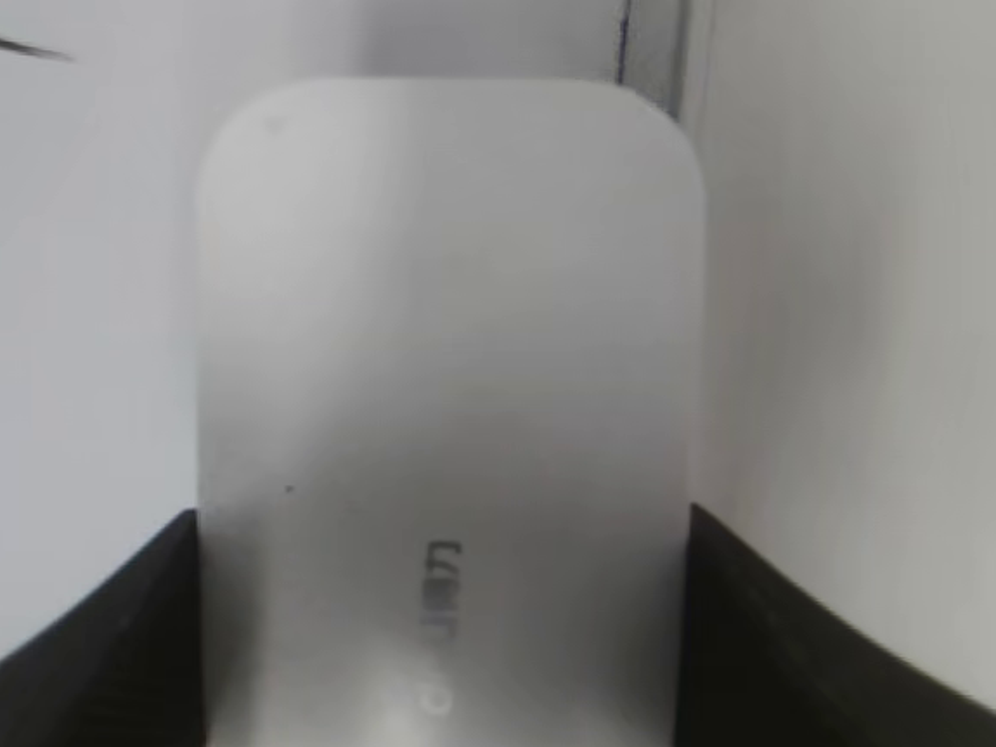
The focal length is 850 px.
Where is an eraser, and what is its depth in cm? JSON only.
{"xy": [442, 347], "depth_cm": 10.3}
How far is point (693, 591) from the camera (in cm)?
10.2
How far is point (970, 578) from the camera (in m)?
0.205
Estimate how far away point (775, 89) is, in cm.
19.3
